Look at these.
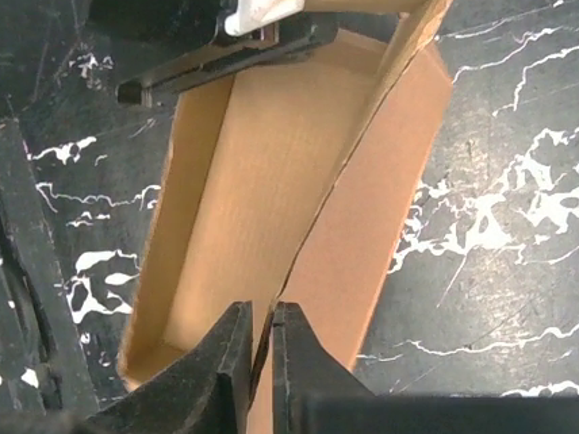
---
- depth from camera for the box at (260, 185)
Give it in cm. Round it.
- 26cm
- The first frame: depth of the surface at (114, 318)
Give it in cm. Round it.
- 34cm
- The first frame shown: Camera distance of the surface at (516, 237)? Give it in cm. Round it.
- 30cm
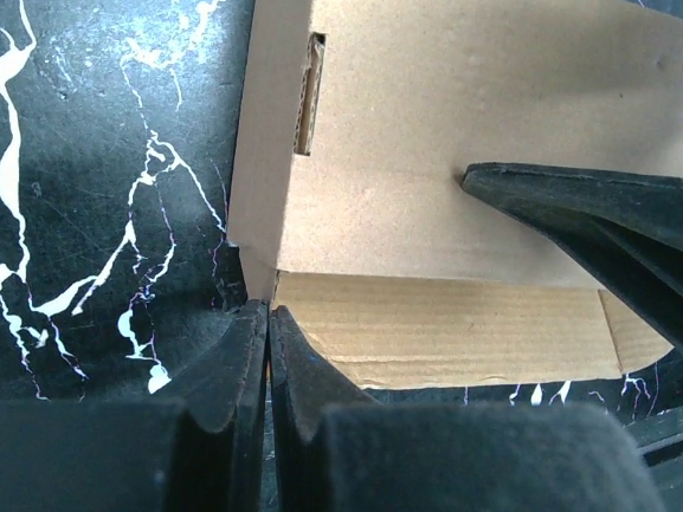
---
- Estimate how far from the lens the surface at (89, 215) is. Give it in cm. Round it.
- 16cm
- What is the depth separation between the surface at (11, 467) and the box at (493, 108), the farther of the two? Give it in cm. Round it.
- 12cm
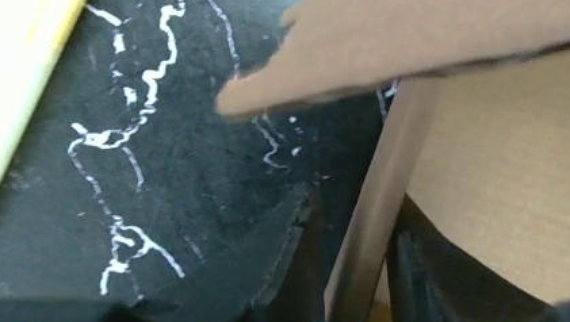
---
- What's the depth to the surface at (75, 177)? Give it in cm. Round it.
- 18cm
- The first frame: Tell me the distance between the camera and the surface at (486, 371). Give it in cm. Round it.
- 30cm
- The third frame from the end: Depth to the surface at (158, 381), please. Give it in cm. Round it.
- 9cm
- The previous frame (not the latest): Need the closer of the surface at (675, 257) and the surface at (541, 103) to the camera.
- The surface at (675, 257)
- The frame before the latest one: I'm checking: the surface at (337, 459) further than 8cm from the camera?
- No
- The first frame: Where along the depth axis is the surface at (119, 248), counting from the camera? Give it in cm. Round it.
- 34cm
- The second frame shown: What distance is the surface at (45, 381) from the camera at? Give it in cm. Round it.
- 16cm
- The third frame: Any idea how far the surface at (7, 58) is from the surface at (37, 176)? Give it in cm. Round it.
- 4cm
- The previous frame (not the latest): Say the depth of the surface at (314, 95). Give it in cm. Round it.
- 13cm
